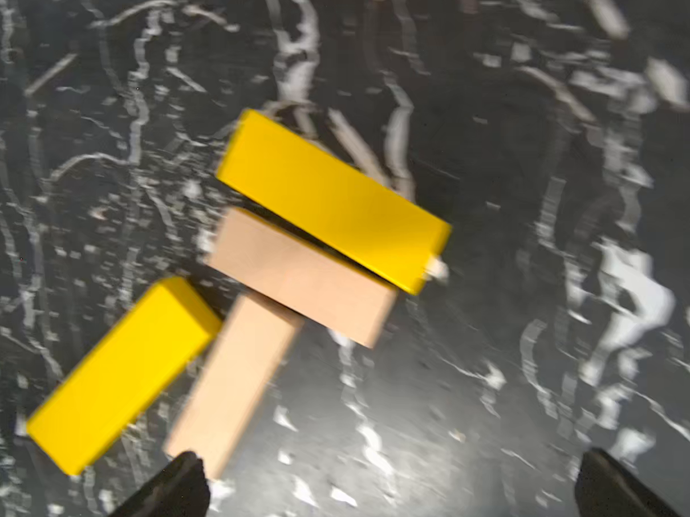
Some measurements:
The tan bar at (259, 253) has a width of 26 mm.
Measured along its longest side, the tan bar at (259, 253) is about 78 mm.
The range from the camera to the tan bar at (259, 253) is 161 mm.
